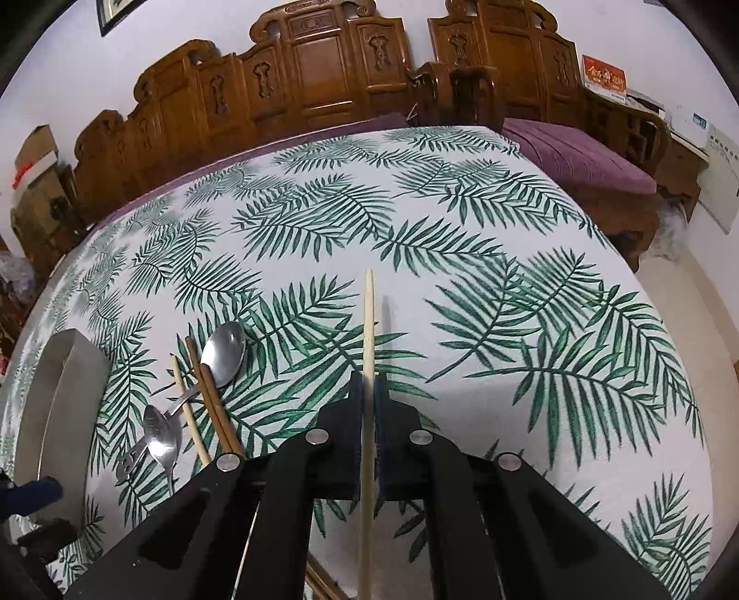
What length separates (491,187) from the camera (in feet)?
0.931

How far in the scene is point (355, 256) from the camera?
0.234 m

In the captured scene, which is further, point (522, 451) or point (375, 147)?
point (375, 147)

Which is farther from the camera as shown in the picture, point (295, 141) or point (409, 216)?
point (295, 141)

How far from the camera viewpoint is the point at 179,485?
0.417ft

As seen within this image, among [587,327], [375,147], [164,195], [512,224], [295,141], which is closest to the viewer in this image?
[587,327]

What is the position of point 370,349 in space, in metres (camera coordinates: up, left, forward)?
(-0.019, -0.001, 0.143)

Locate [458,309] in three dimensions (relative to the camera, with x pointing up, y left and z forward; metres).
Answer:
(0.001, -0.060, 0.184)

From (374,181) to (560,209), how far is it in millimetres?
221

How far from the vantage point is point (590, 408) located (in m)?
0.123

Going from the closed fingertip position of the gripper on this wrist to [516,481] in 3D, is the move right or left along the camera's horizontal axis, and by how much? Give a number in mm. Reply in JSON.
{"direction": "right", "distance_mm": 38}

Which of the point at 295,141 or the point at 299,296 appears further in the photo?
the point at 295,141

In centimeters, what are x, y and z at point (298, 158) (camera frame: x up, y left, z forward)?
(26.9, 12.1, 43.6)

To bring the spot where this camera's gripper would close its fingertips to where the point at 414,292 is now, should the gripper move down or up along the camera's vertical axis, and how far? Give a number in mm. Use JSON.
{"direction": "up", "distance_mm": 50}

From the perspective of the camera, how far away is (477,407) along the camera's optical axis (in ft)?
0.464

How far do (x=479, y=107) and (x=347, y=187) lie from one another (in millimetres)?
561

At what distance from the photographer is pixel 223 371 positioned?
17.1cm

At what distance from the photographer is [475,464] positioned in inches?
2.85

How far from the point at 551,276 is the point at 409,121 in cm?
90.5

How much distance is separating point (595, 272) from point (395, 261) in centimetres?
17.7

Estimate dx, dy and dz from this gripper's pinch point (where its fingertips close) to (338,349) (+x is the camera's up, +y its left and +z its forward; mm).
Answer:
(12, 20, 50)

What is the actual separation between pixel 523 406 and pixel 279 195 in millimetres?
357

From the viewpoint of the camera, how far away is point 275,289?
0.225 m

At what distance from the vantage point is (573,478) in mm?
102

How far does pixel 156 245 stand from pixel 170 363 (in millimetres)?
262

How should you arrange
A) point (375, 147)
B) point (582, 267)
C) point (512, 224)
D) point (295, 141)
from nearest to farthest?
point (582, 267), point (512, 224), point (375, 147), point (295, 141)

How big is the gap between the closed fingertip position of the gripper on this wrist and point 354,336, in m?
0.059
